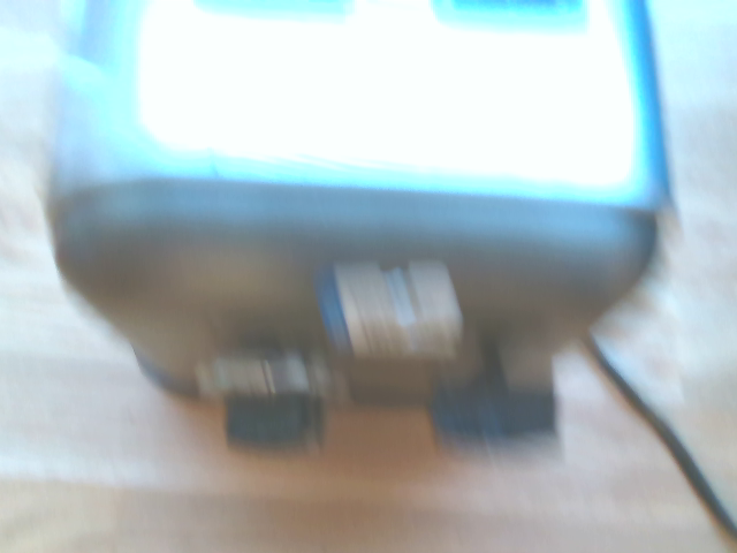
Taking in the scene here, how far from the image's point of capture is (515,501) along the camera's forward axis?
312mm

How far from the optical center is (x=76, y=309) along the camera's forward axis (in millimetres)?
319

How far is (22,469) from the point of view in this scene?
302 millimetres

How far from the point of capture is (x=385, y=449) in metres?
0.314

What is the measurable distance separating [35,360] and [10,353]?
0.011 meters

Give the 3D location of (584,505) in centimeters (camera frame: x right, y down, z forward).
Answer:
(9.5, 10.5, 31.4)

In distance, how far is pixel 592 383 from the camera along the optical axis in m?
0.326

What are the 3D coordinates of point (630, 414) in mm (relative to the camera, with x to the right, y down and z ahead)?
(120, 66, 324)

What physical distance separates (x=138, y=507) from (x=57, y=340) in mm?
82

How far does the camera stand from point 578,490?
31.5 centimetres

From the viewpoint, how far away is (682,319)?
0.337 metres

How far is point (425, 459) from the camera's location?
0.314m

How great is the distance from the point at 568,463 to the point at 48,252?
256 mm

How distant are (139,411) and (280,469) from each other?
0.067 m

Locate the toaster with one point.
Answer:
[369, 196]
